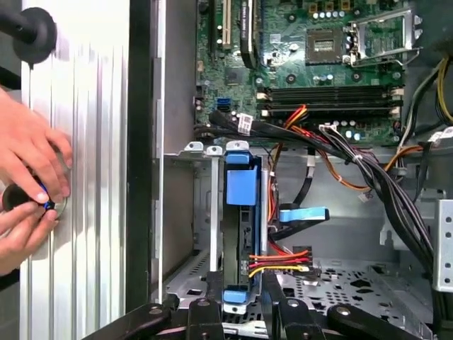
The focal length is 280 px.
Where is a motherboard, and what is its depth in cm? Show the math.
Pixel: (272, 57)
Endpoints: (196, 69), (403, 73)
Apparent size = sqrt((403 - 196)^2 + (73 - 69)^2) = 207 px
Actual size ≈ 24.4 cm
Depth = focal length * actual size / apparent size = 280 * 24.4 / 207 = 33.0 cm
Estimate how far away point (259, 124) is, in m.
0.276
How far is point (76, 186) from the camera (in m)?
0.418
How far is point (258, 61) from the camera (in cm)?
33.3
